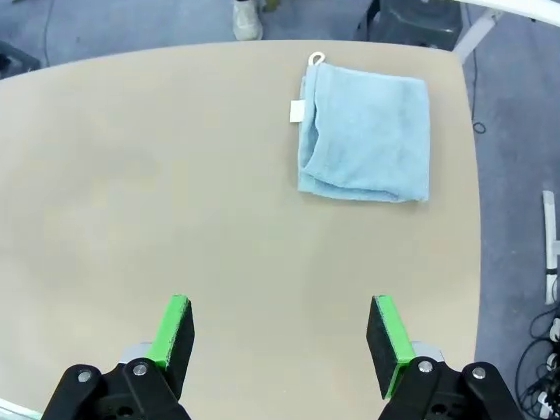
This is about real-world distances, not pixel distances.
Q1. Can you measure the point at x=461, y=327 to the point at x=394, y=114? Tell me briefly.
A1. Roughly 30.7 centimeters.

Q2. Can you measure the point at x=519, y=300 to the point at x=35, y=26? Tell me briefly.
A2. Roughly 279.8 centimeters.

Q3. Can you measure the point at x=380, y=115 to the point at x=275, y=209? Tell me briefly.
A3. Roughly 18.8 centimeters.

